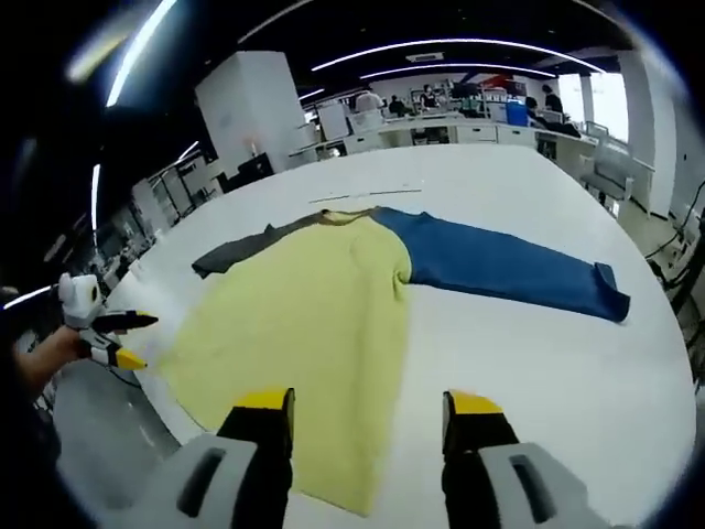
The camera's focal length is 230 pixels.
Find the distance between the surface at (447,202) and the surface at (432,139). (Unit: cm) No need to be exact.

441 centimetres.

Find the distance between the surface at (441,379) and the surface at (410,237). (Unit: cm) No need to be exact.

20 centimetres.

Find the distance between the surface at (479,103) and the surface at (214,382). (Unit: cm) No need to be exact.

570 centimetres.

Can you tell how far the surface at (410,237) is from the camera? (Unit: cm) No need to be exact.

31 centimetres.

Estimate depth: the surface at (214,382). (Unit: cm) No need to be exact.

21 centimetres.

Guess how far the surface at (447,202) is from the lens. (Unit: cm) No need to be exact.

39 centimetres.

